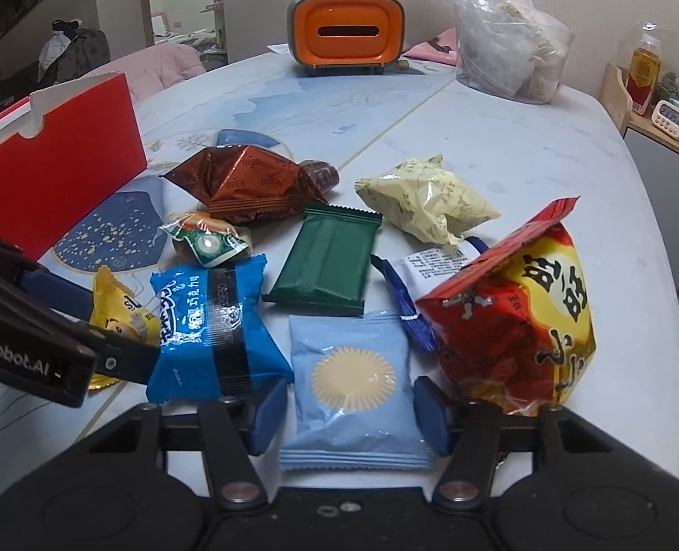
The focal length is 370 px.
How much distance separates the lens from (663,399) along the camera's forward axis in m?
0.144

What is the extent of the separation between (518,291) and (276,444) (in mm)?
105

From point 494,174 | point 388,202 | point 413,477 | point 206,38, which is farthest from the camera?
point 206,38

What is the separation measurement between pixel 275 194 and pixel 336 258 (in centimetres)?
6.0

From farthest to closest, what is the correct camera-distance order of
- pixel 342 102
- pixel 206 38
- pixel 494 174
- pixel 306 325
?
pixel 206 38 → pixel 342 102 → pixel 494 174 → pixel 306 325

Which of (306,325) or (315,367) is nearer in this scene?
(315,367)

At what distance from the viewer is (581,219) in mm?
268

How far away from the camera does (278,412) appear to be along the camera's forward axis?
0.388ft

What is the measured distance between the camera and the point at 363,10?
19.25 inches

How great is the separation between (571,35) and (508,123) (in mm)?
273

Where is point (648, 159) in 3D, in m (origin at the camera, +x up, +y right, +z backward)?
(0.225, 0.556, -0.474)

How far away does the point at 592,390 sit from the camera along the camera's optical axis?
0.156 meters

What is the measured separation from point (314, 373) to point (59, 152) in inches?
11.14

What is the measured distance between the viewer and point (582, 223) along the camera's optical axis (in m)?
0.264

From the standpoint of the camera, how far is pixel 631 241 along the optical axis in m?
0.248

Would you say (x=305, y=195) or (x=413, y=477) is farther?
(x=305, y=195)

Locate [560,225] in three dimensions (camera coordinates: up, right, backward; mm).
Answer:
(22, 89, -131)

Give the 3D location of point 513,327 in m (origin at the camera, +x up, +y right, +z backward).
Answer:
(-0.016, 0.056, -0.110)

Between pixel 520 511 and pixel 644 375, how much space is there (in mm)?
190

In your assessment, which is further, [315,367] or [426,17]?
[426,17]

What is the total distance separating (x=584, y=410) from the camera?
14.8 centimetres

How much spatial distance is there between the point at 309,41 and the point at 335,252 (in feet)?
1.557

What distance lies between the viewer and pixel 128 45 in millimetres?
1571
